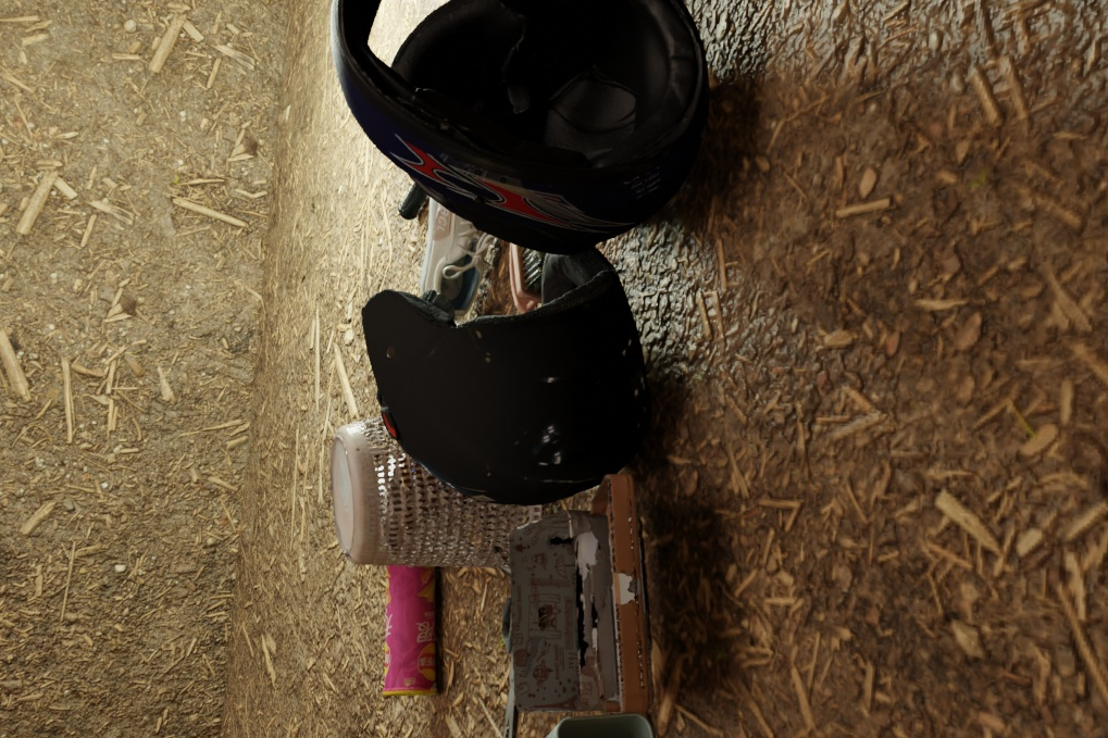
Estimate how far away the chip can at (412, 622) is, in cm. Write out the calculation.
Edge pixels: (409, 567), (409, 695)
Actual size across the line of sight ≈ 17.3 cm
Size in the image = 695 - 567 = 128 px
Focal length ≈ 1000 px
Distance from the camera = focal length · actual size / size in the image = 1000 · 17.3 / 128 = 135.2 cm
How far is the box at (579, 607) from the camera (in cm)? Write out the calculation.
Edge pixels: (611, 475), (611, 712)
Actual size across the line of sight ≈ 20.2 cm
Size in the image = 712 - 475 = 237 px
Distance from the camera = focal length · actual size / size in the image = 1000 · 20.2 / 237 = 85.2 cm
